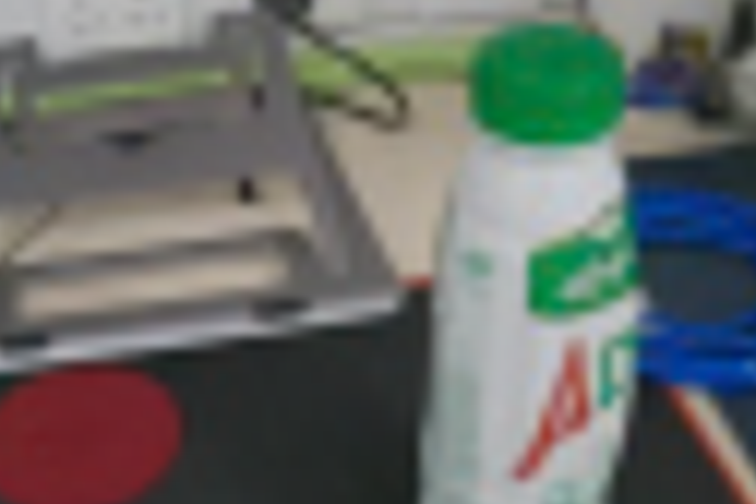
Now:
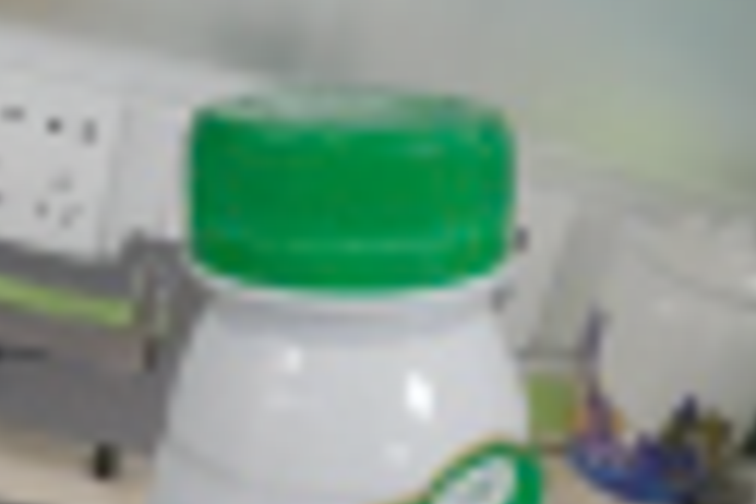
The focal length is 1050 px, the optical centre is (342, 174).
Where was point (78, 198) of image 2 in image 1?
[160, 0]
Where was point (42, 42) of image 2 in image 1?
out of view
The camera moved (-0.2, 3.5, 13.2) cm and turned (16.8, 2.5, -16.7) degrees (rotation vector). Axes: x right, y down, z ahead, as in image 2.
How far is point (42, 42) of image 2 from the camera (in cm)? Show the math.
Match in image 1: out of view, so can't triangulate
Depth ≈ 50.1 cm
